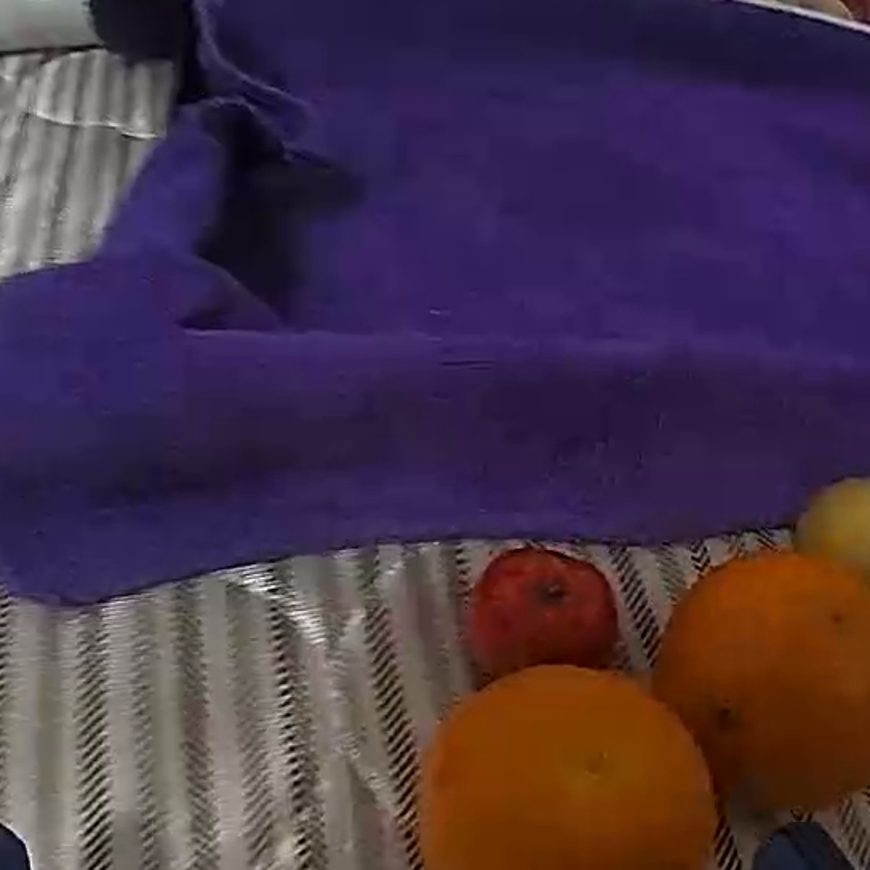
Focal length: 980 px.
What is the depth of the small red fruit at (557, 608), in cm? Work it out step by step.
Real size: about 2.4 cm
Edge pixels: (463, 620), (617, 602)
Size in pixels = sqrt((617 - 463)^2 + (620 - 602)^2) = 155 px
Depth = focal length * real size / size in pixels = 980 * 2.4 / 155 = 15.2 cm
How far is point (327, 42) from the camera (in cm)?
27.2
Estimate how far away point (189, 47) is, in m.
0.21
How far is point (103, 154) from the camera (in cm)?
24.9
